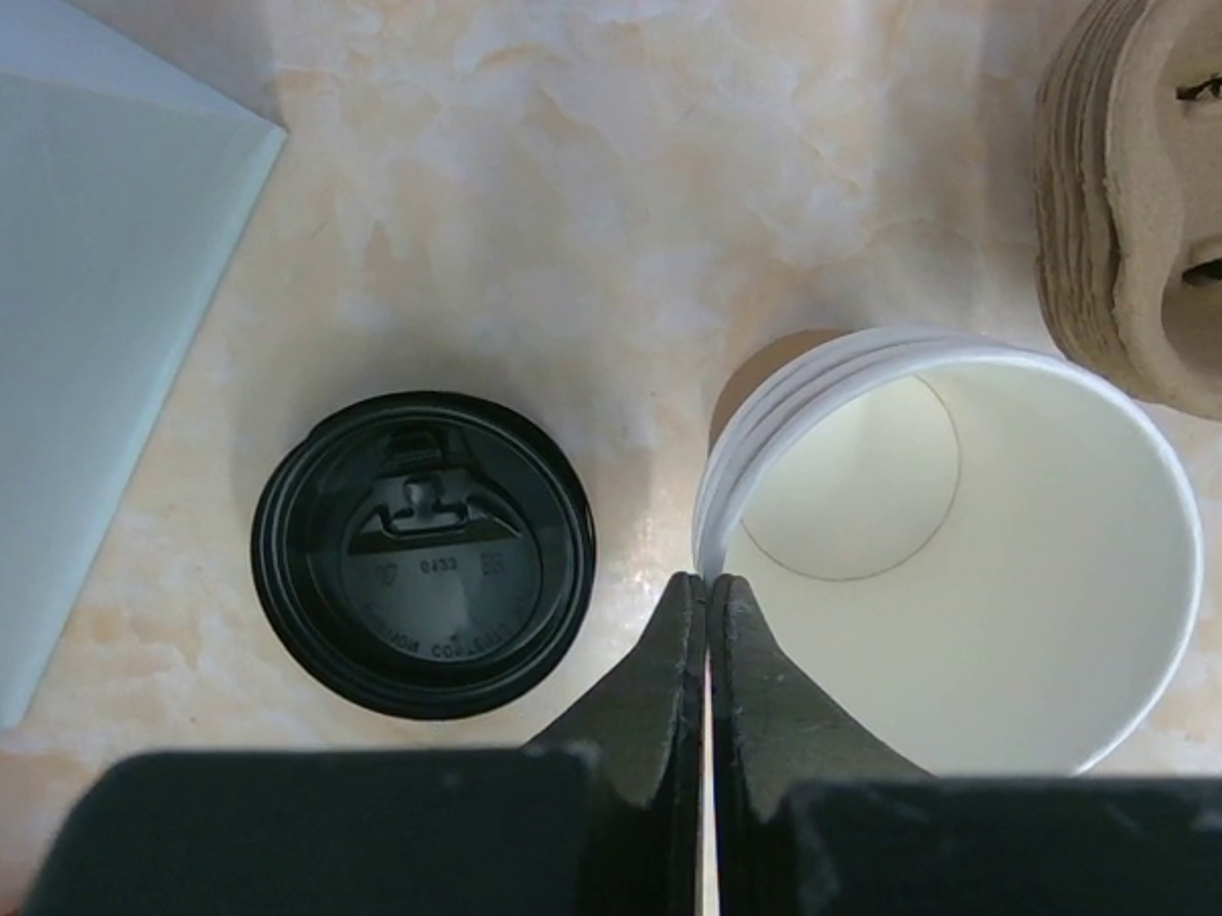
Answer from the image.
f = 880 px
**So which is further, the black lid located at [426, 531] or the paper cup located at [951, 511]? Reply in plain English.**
Between the paper cup located at [951, 511] and the black lid located at [426, 531], the one that lies farther from the camera is the black lid.

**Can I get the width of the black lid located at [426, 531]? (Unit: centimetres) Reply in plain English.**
To fit around the black lid located at [426, 531], the fingers should spread 9.3 centimetres.

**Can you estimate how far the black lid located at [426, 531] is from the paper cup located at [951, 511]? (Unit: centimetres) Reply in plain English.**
Going straight from the paper cup located at [951, 511] to the black lid located at [426, 531] covers 14.4 centimetres.

